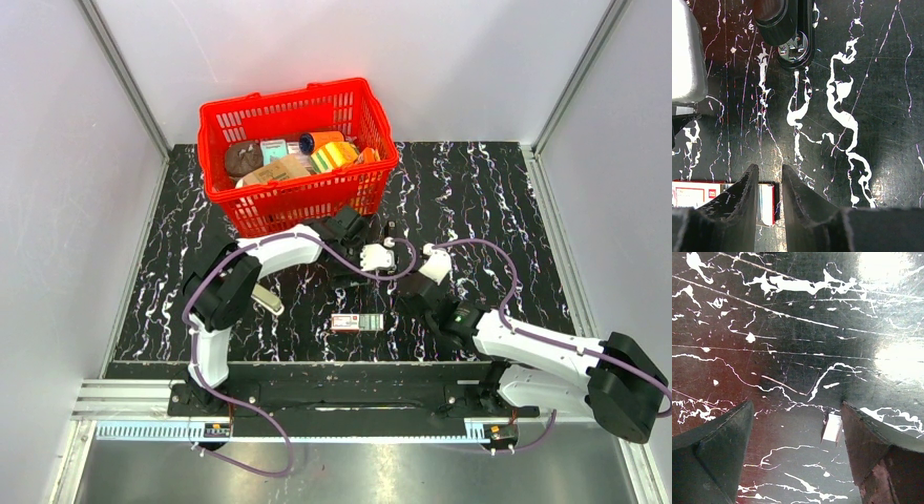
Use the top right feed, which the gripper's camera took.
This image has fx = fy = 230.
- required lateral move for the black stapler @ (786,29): right
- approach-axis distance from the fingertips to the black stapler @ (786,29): 8.7 centimetres
